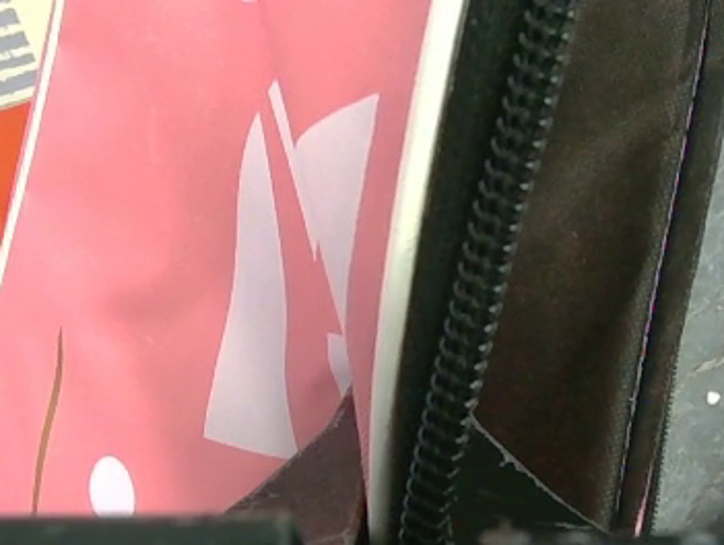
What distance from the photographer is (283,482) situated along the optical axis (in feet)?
0.299

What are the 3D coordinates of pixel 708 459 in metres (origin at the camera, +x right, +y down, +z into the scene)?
(0.177, 0.095, 0.401)

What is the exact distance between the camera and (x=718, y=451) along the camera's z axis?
1.324 feet

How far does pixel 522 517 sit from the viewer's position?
3.11 inches

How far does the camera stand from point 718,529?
1.285 feet

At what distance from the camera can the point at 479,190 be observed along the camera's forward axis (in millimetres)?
52

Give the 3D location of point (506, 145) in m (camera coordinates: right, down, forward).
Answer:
(0.009, -0.008, 0.051)

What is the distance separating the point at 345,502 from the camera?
3.33 inches

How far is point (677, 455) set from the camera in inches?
15.74

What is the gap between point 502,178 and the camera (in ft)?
0.169

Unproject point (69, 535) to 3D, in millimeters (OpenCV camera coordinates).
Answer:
(-13, 11, 36)

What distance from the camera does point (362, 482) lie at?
0.294ft
